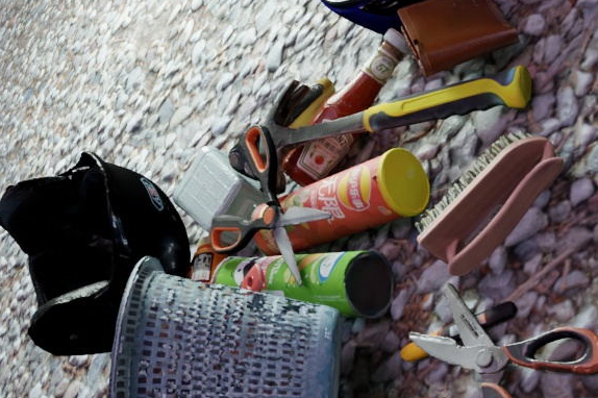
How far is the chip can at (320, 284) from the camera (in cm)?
103.8
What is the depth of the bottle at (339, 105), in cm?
110.7
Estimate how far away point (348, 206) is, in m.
1.01
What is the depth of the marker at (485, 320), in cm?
87.4
